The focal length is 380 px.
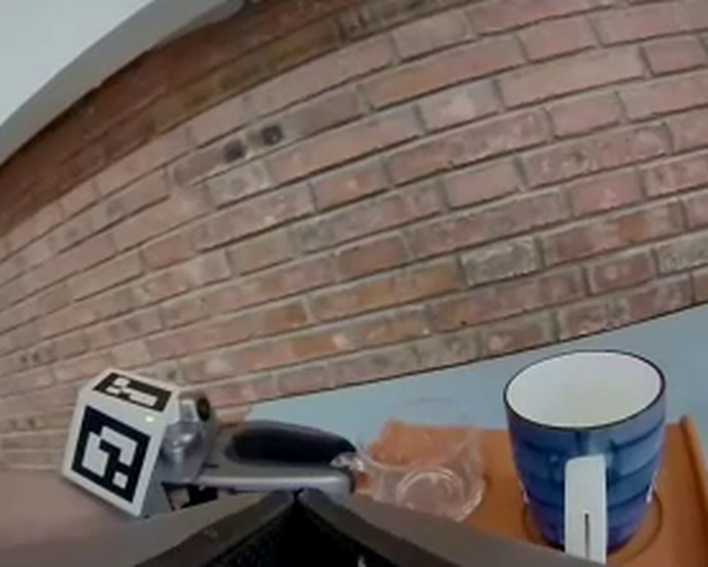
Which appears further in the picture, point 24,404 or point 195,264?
point 24,404

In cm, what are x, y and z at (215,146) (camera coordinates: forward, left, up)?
(61.0, 22.7, 23.5)

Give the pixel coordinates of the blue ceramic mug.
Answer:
(581, 448)

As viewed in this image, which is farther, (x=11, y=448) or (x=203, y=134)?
(x=11, y=448)

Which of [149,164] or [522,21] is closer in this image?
[522,21]

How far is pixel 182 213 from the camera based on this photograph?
0.64 m

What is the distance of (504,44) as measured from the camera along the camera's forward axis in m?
0.52

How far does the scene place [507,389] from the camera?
19.6cm

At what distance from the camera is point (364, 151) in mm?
577

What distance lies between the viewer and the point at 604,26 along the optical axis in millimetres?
483

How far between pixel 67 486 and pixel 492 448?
0.999 ft

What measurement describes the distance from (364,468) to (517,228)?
440 mm

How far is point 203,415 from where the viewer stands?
268 mm

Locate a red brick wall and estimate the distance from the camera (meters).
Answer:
(484, 167), 0.555 meters

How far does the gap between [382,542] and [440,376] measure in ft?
1.81

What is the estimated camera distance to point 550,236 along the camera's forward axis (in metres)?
0.56

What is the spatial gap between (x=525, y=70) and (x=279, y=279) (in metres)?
0.50

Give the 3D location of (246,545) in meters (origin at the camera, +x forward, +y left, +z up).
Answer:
(0.073, 0.023, -0.059)

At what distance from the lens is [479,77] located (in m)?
0.53
